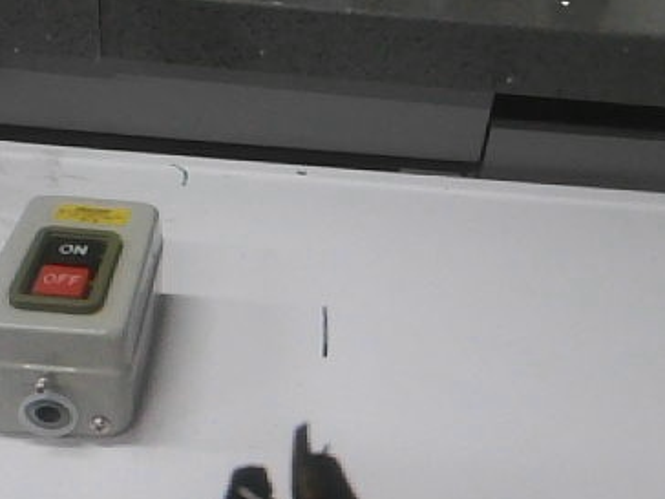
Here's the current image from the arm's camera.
### Of the two, point (287, 198) and point (503, 362), which is closest to the camera? Return JSON.
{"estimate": "point (503, 362)"}

### When you look at this photo, can you tell me which of the two, point (31, 492) or point (13, 41), is positioned farther away from the camera that took it? Return JSON.
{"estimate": "point (13, 41)"}

### Depth of point (422, 17) minus depth of point (132, 490), in millimetres? Roughly is fine. Return JSON.
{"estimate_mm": 183}

### Where along the depth axis is point (439, 170), counting from the camera, in millimetres? Roughly is fine. Return JSON.
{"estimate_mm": 551}

### Can you measure point (13, 41) to point (422, 17), in millimetres? Roughly is fine. Return JSON.
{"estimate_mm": 222}

